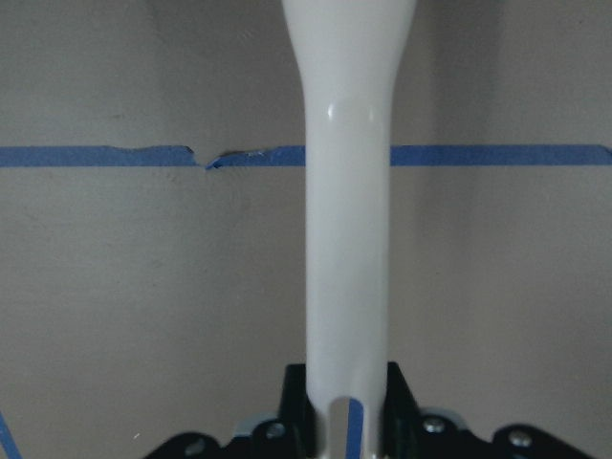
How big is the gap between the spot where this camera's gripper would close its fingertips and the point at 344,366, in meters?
0.04

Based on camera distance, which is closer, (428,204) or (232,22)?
(232,22)

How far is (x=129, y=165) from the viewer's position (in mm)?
207

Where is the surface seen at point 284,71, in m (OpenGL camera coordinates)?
(-0.010, 0.067, -0.186)

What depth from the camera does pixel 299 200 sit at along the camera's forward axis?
214mm

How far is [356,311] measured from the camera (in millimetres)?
126

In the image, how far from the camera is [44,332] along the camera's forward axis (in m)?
0.26

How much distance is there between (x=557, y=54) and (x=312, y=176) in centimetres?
12.8

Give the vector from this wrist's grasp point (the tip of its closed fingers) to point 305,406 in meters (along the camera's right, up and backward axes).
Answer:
(-0.013, 0.005, 0.028)

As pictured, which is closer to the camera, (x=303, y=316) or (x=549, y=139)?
(x=549, y=139)

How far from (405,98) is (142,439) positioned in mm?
274

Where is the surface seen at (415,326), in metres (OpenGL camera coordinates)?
(0.061, -0.054, -0.249)

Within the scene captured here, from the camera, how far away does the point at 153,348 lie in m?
0.26

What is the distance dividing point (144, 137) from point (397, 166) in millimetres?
116

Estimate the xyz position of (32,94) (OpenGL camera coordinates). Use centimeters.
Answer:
(-12.0, 6.0, -19.2)

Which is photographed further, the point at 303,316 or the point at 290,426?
the point at 303,316

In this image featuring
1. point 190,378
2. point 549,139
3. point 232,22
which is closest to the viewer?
point 232,22

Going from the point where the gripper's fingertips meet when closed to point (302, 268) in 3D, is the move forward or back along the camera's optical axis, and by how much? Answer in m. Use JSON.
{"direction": "forward", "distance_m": 0.072}

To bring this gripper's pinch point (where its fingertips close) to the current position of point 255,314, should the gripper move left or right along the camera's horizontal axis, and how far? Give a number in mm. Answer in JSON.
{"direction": "left", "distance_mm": 41}

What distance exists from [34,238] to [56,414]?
13.5 cm

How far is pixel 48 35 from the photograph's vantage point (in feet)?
0.59

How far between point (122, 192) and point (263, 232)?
0.231 ft

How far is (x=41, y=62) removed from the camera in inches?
7.33

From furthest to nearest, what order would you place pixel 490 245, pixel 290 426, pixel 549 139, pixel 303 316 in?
pixel 303 316 > pixel 490 245 > pixel 549 139 > pixel 290 426

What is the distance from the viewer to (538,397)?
0.28 metres

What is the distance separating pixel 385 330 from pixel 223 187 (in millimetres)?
113

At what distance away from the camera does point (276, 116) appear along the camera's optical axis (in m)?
0.20
